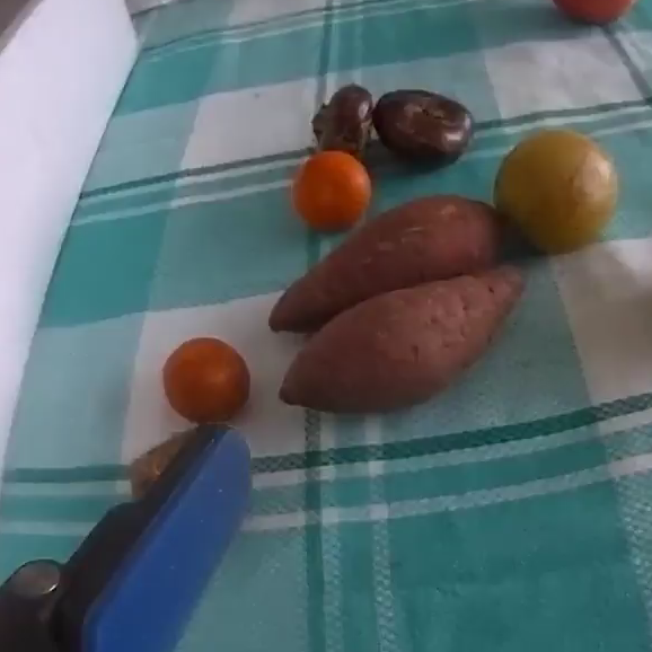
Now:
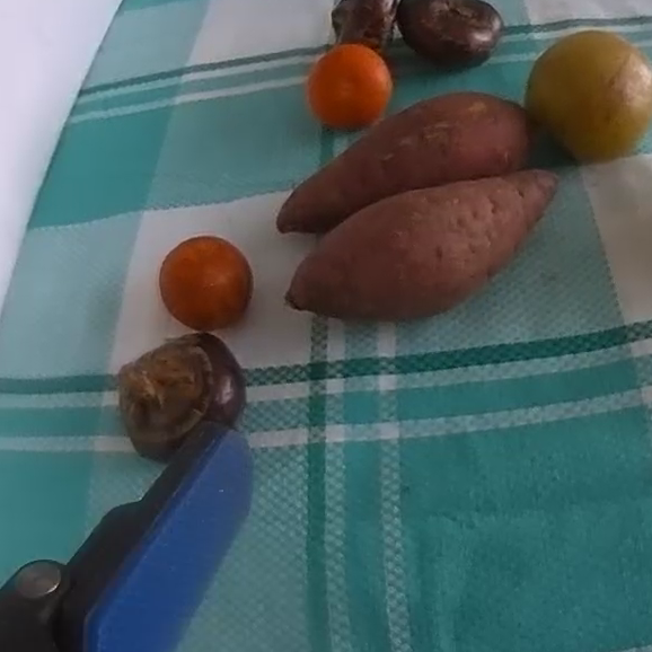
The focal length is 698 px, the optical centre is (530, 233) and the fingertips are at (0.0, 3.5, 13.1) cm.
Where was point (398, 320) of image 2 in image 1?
[383, 411]
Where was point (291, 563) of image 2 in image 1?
[294, 631]
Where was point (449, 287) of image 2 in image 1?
[428, 379]
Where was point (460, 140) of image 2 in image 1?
[433, 242]
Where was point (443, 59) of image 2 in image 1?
[419, 159]
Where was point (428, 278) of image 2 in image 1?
[407, 372]
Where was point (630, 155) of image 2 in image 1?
[595, 243]
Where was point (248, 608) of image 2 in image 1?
out of view
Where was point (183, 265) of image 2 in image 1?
[185, 365]
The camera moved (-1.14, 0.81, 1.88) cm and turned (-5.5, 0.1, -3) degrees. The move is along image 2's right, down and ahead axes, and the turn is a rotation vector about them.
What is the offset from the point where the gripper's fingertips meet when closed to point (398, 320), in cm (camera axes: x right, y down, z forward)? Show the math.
Match in image 1: (383, 411)
Lens distortion: too large to triangulate
Estimated depth ≈ 21.1 cm
Right of the camera = (x − centre x) × depth / focal length = (398 − 530) × 21.1 / 698 = -4.0 cm
Down from the camera = (y − centre y) × depth / focal length = (320 − 233) × 21.1 / 698 = 2.6 cm
From the fingertips = (right, down, depth) − fingertips = (-4.0, 2.6, 21.1) − (0.0, 3.5, 13.1) = (-4.0, -0.9, 8.0) cm
Between the fingers? no
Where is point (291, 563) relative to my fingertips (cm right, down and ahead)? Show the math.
Match in image 1: (294, 631)
Lens distortion: too large to triangulate
Estimated depth ≈ 17.0 cm
Right of the camera ≈ -6.6 cm
Down from the camera ≈ 9.1 cm
From the fingertips = (right, down, depth) − fingertips = (-6.6, 9.1, 17.0) − (0.0, 3.5, 13.1) = (-6.6, 5.6, 3.9) cm
Between the fingers? no
